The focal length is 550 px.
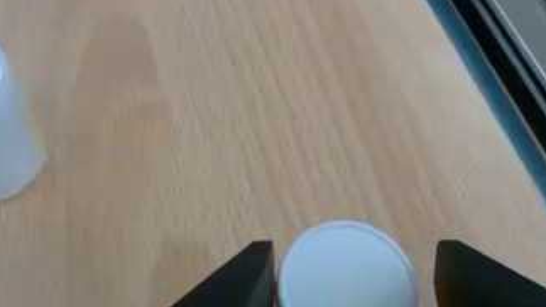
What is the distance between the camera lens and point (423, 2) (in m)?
0.23

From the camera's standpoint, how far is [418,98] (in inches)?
7.89

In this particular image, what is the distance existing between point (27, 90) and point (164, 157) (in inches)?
2.04

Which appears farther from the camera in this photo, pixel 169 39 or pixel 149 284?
pixel 169 39

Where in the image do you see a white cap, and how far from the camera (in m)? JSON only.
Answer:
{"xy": [347, 296], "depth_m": 0.096}

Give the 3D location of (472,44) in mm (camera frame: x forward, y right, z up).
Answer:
(428, 158, 86)

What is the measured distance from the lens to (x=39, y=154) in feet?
0.56

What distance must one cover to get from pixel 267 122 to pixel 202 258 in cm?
5.4

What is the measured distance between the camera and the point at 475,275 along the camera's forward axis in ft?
0.28

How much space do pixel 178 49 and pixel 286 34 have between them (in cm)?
4.1

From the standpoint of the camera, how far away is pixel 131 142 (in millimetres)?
180

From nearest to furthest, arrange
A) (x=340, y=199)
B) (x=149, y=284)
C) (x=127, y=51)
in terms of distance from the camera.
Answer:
1. (x=149, y=284)
2. (x=340, y=199)
3. (x=127, y=51)

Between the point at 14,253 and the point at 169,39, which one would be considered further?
the point at 169,39

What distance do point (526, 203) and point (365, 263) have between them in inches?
4.17

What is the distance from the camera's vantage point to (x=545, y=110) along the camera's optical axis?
14.88 inches

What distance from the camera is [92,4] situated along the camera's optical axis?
8.28 inches

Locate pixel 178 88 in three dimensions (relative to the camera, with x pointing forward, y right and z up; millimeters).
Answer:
(193, -32, 22)

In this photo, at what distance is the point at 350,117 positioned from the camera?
0.19 m
